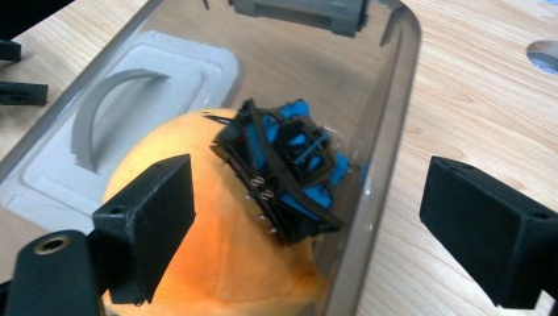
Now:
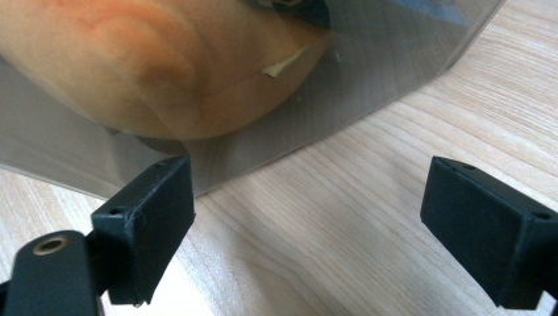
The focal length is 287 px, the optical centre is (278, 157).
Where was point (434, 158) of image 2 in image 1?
on the gripper
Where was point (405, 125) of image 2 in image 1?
hidden
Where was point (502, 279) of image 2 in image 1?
on the gripper
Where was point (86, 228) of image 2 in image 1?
hidden
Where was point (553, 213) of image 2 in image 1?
on the gripper
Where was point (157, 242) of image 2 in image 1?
on the gripper
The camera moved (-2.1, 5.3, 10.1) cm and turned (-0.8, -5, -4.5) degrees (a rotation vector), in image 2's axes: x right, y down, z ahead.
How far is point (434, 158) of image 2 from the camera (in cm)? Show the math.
Same point in image 1: it moves with the camera, so can't triangulate
Estimated depth ≈ 8.9 cm
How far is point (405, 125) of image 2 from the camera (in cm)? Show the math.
Same point in image 1: hidden, so can't triangulate
Estimated depth ≈ 14.2 cm
